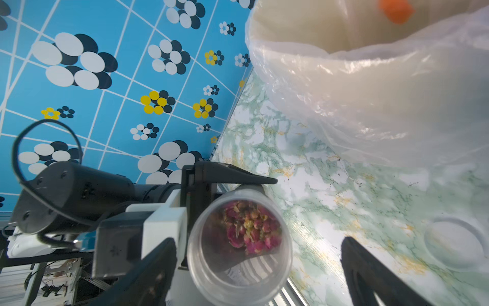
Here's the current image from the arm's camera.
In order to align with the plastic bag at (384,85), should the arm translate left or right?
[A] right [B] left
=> [A] right
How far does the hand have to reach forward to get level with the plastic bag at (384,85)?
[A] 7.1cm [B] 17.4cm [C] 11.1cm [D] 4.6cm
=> [D] 4.6cm
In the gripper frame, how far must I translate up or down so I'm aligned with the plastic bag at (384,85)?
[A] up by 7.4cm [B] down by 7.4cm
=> [A] up by 7.4cm
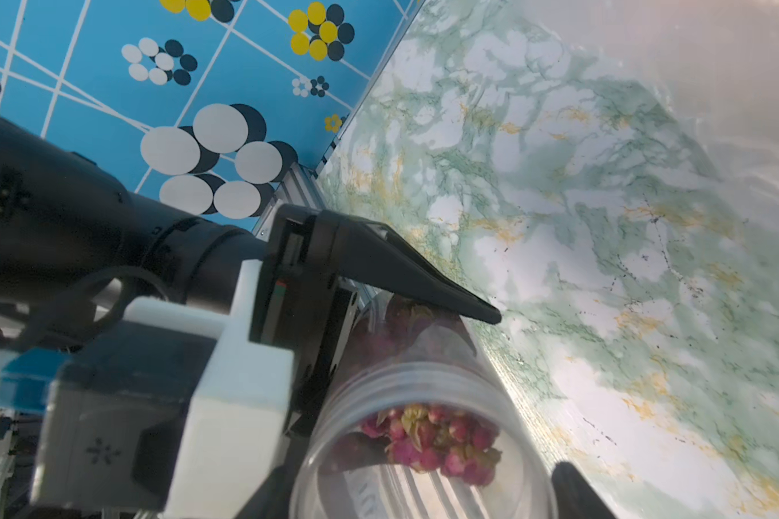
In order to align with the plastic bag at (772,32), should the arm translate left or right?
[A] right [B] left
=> [A] right
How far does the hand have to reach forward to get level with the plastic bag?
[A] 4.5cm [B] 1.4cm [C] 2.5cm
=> [A] 4.5cm
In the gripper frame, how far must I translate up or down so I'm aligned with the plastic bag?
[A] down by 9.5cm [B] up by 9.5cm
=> [B] up by 9.5cm
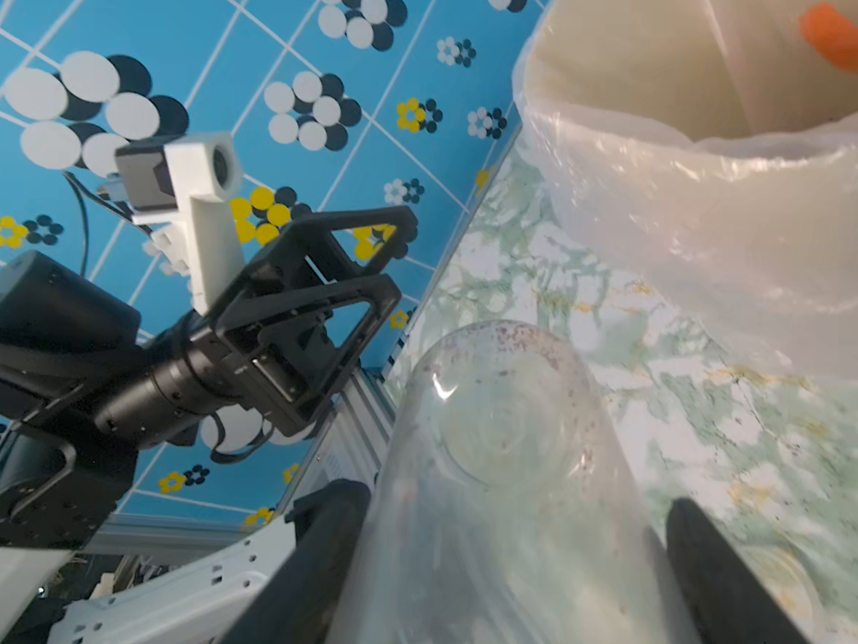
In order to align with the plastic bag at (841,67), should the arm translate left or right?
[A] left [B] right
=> [B] right
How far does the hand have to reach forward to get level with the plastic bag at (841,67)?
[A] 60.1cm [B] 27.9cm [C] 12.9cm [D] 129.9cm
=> [B] 27.9cm
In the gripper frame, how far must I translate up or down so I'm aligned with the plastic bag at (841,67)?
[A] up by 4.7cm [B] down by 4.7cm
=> [A] up by 4.7cm
